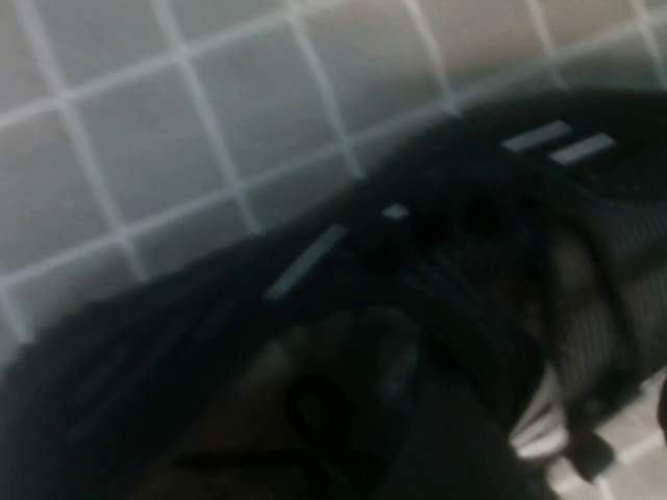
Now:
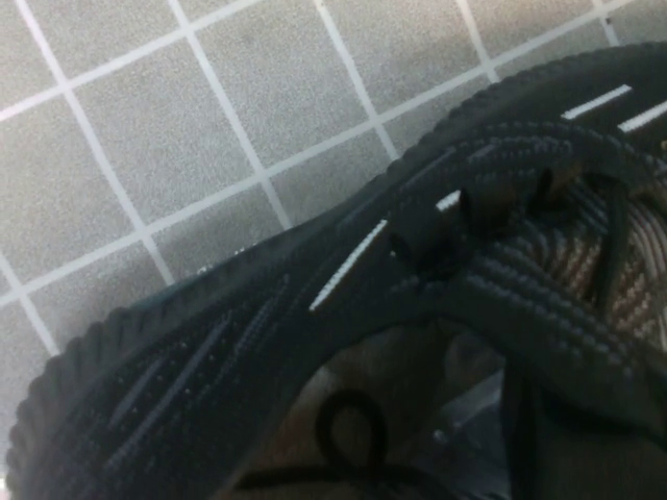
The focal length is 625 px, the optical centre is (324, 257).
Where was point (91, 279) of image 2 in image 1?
[70, 275]
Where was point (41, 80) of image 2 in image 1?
[40, 90]
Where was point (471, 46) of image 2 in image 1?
[436, 80]
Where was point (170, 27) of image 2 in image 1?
[165, 49]
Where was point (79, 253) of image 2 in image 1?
[61, 250]
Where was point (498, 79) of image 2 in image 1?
[456, 112]
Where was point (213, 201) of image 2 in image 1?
[190, 208]
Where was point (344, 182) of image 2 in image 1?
[314, 198]
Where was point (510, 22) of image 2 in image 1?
[471, 62]
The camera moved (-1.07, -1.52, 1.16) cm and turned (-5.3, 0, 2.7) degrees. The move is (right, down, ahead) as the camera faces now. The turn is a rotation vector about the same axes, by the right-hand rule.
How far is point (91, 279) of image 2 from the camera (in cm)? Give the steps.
Same point in image 1: (70, 275)
Lens distortion: small
Corrected for the turn = (70, 275) rotated by (5.3, 0, -2.7) degrees = (70, 229)
Parallax in y = 229 - 279 = -50 px
Pixels from centre = 229 - 257 = -28 px
Depth = (focal length · move down - pixels from centre · move ahead) / parallax = (625 · (-1.52) - (-28) · 1.16) / (-50) = (-950 - (-32.48)) / (-50) = -917.52 / (-50) = 18.4 cm
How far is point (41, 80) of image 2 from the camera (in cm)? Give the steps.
Same point in image 1: (40, 90)
Lens distortion: small
Corrected for the turn = (40, 90) rotated by (5.3, 0, -2.7) degrees = (23, 40)
Parallax in y = 40 - 80 = -40 px
Pixels from centre = 40 - 257 = -217 px
Depth = (focal length · move down - pixels from centre · move ahead) / parallax = (625 · (-1.52) - (-217) · 1.16) / (-40) = (-950 - (-251.72)) / (-40) = -698.28 / (-40) = 17.5 cm
